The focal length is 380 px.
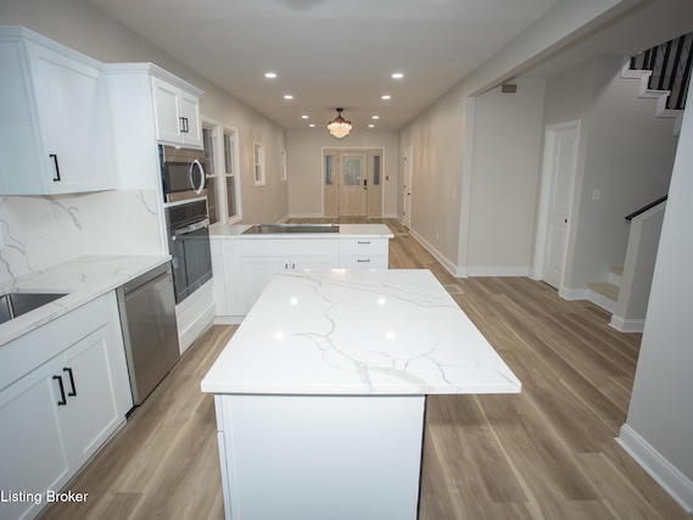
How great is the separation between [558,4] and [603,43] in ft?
4.14

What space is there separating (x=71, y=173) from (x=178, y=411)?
5.16 ft

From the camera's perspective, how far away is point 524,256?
5.50 metres

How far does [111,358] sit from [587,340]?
3.74 meters

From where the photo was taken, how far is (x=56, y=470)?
5.70ft

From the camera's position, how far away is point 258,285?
3.73 meters

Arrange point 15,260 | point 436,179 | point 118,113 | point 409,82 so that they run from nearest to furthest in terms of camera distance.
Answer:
point 15,260 < point 118,113 < point 409,82 < point 436,179

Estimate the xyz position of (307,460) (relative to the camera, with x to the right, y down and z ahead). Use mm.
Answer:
(-133, 682, 1297)

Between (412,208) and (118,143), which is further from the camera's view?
(412,208)

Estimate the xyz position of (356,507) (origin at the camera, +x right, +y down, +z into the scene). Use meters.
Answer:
(0.03, 0.87, 1.34)

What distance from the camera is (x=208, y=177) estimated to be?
4846 millimetres

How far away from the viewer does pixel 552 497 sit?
5.99 ft

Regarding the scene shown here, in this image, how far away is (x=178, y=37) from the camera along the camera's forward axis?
326 centimetres

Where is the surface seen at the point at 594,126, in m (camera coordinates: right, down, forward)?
(2.64, -1.43, 4.12)

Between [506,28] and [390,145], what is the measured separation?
322 inches

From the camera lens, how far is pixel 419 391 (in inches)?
44.6

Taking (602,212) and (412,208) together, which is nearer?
(602,212)

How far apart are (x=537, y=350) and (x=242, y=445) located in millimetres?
2820

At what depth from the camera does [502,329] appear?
369 centimetres

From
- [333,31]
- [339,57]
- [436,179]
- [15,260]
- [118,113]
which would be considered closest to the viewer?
[15,260]

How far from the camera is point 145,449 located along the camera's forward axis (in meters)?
2.10

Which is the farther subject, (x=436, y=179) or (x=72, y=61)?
(x=436, y=179)

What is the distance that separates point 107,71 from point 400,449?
2.83m
